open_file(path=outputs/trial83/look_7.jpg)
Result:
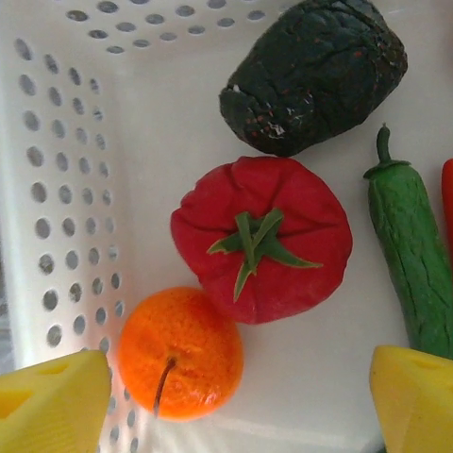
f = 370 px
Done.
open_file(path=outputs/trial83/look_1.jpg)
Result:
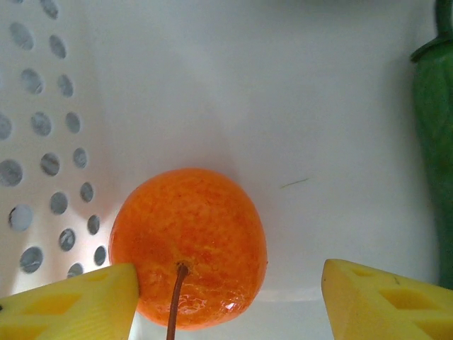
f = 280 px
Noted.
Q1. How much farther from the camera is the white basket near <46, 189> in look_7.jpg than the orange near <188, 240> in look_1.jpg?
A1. 0.059 metres

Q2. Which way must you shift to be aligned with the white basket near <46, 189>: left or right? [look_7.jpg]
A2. left

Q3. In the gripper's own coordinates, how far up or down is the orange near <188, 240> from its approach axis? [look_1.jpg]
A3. 0.010 metres up

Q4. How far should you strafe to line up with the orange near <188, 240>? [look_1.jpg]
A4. 0.015 metres to the left

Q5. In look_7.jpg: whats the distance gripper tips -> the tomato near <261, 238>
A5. 0.048 metres

